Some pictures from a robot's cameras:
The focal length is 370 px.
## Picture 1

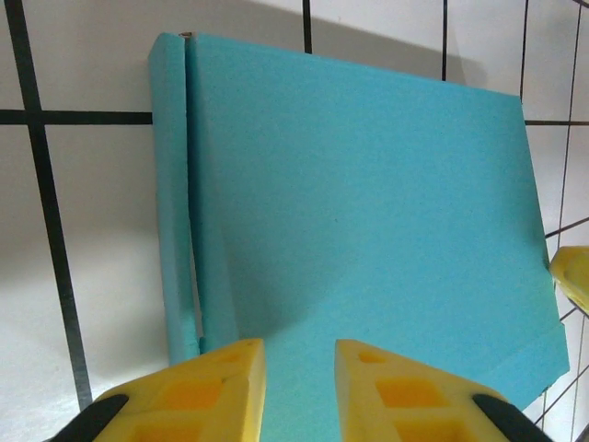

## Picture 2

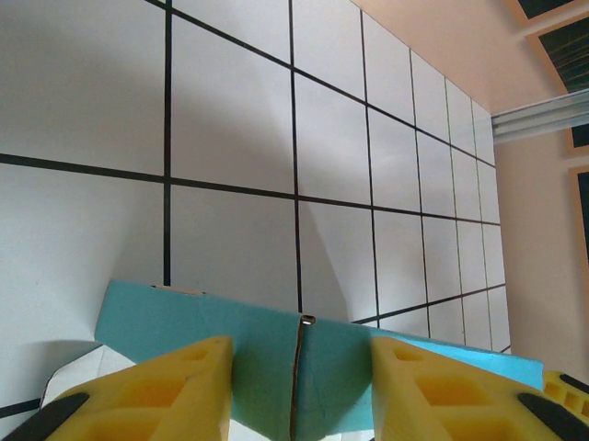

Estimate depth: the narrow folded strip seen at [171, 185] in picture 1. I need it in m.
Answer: 0.105
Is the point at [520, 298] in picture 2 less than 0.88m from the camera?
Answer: yes
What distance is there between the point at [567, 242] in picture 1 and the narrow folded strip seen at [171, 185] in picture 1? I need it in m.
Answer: 0.408
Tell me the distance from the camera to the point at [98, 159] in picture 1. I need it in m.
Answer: 0.113
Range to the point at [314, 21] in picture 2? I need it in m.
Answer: 0.301
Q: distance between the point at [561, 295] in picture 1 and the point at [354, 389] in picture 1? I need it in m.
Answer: 0.407
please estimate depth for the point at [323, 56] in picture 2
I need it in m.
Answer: 0.305
